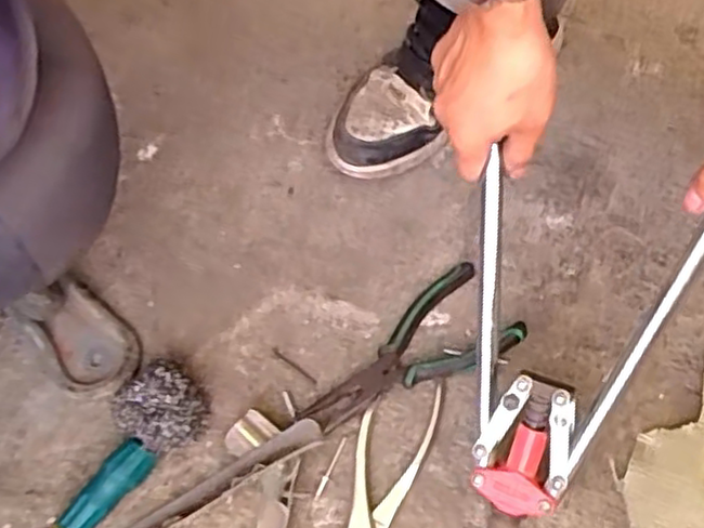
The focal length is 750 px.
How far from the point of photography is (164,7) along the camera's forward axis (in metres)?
0.822

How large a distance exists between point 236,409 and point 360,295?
5.41 inches

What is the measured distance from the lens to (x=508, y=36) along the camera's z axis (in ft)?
1.384

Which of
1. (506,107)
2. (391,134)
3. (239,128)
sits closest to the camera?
(506,107)

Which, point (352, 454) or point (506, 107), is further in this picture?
point (352, 454)

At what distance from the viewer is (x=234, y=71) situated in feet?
2.552

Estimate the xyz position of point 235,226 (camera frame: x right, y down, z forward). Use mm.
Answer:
(-101, -32, 694)

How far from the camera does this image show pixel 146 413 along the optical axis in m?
0.566

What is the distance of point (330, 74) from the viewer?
76.5 cm

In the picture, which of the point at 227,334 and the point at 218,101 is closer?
the point at 227,334

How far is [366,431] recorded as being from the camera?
0.591 m

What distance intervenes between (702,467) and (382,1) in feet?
1.824

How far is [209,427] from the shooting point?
1.988ft

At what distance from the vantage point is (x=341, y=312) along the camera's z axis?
0.649 m

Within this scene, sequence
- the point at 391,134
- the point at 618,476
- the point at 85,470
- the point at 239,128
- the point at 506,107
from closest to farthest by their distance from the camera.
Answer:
the point at 506,107, the point at 618,476, the point at 85,470, the point at 391,134, the point at 239,128

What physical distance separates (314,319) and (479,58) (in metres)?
0.288

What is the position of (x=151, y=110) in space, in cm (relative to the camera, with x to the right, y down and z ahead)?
(-18.5, -14.3, 75.4)

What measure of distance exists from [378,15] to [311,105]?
133 mm

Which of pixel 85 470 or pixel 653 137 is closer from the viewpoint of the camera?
pixel 85 470

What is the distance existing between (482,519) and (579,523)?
7.4 cm

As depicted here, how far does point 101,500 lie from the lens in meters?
0.570

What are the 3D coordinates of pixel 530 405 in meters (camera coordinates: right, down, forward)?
(0.125, 0.099, 0.512)

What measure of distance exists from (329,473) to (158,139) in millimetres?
357
